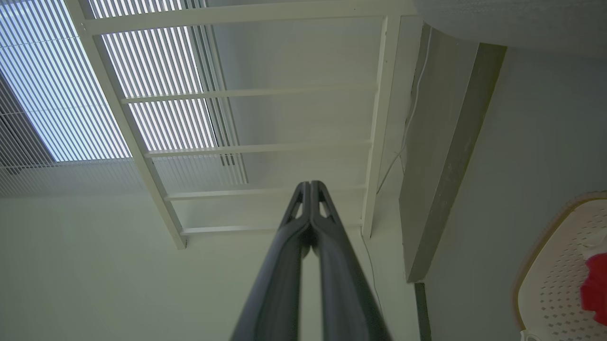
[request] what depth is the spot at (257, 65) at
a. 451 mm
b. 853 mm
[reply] b
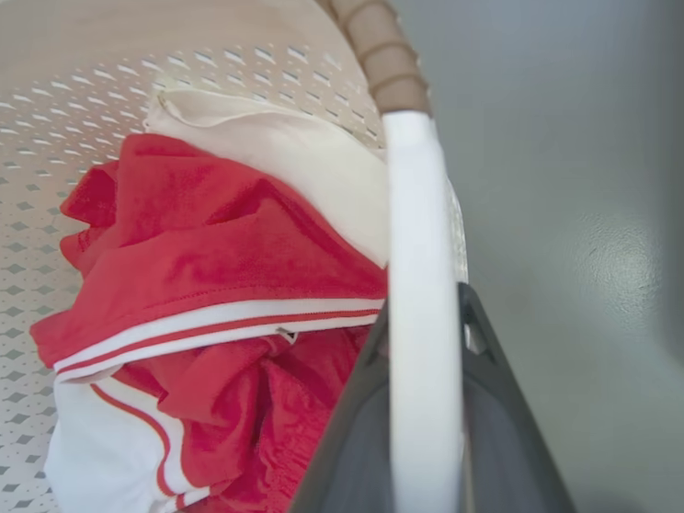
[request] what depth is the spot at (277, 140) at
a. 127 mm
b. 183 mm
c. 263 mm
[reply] b
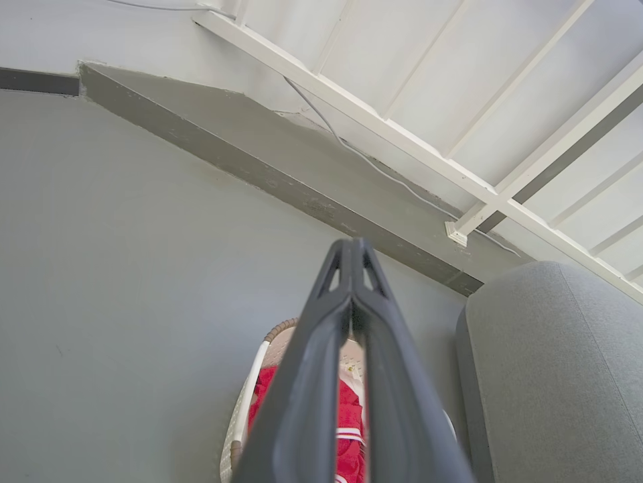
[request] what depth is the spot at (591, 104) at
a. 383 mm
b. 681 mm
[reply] b
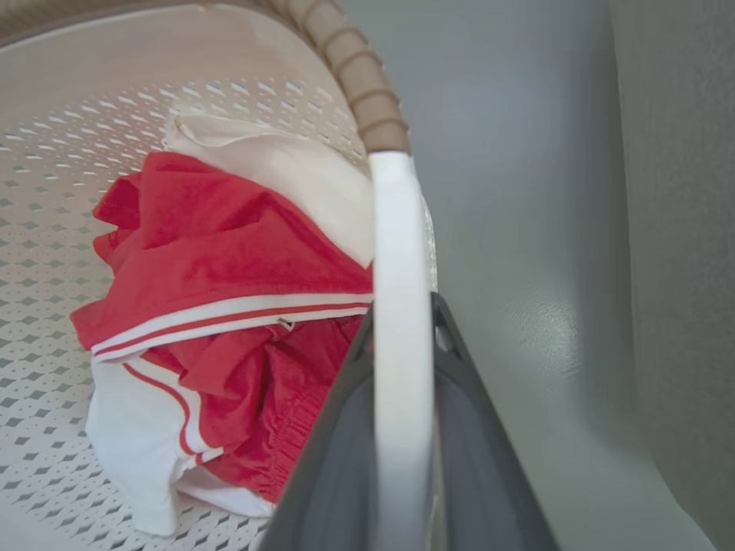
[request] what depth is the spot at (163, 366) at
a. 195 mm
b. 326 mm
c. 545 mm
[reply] a
